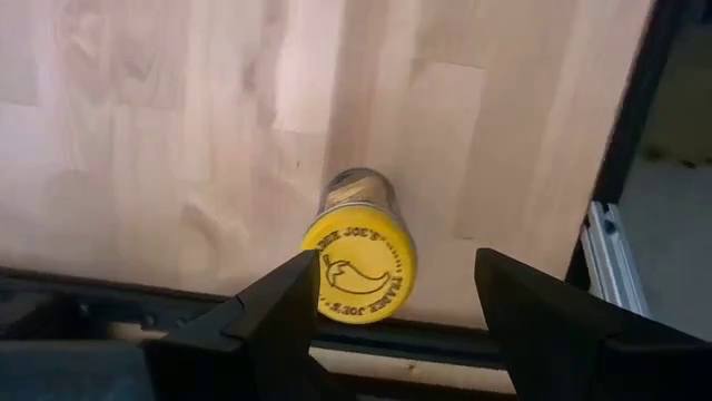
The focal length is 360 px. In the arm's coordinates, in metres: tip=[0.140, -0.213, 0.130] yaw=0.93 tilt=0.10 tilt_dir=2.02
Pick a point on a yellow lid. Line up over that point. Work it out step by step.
Yellow lid: at (362, 243)
Going straight down, the gripper lands at: (382, 232)
Offset right in the image ≈ -0.008 m
Offset up in the image ≈ -0.005 m
Image right, in the arm's axes = (cos(yaw), sin(yaw)) = (cos(0.93), sin(0.93)) = (0.598, 0.802)
Image up, in the arm's axes = (-sin(yaw), cos(yaw)) = (-0.802, 0.598)
Move = offset right × image right + offset up × image up = -0.008 × (0.598, 0.802) + (-0.005) × (-0.802, 0.598) = (-0.001, -0.009) m
Goal = tip + move = (0.140, -0.213) + (-0.001, -0.009) = (0.139, -0.222) m
Length of the move = √((-0.001)² + (-0.009)²) = 0.009 m
Lined up to begin with (within 0.02 m)? 0.009 < 0.02, so yes
